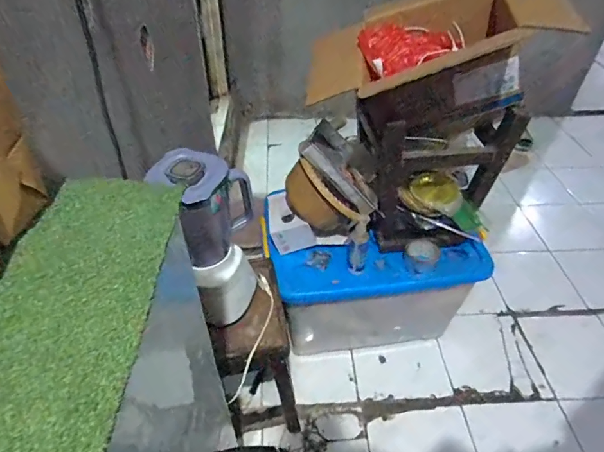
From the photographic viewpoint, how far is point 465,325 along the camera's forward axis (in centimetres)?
156.9

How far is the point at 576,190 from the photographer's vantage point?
2.16 m

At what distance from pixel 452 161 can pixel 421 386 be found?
29.43 inches

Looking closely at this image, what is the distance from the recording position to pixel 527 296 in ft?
6.21

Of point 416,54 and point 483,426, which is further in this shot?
point 483,426

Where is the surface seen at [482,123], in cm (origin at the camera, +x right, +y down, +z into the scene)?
(43.6, -24.7, 98.3)

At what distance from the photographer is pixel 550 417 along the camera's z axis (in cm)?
124.4

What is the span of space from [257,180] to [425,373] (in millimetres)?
1250

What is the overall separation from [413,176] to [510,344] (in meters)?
0.78

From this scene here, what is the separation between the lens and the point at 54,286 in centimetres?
33.7

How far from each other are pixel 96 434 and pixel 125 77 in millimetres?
790

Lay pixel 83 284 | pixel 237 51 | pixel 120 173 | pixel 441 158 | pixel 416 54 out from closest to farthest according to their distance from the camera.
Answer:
pixel 83 284
pixel 120 173
pixel 416 54
pixel 441 158
pixel 237 51

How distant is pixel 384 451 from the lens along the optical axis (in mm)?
1181

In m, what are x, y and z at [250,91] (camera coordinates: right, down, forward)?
(-0.326, -0.859, 2.606)

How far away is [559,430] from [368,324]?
0.63 m

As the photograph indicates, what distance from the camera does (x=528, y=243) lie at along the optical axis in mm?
1834

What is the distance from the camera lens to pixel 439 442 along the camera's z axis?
119.0 cm

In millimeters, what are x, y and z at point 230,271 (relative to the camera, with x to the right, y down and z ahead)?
(-155, 99, 883)

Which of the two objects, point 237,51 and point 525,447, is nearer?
point 525,447

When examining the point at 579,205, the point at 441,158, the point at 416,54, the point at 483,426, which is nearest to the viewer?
the point at 416,54

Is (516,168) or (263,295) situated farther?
(516,168)

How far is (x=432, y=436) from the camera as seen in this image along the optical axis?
1.20 meters

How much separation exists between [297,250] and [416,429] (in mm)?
645
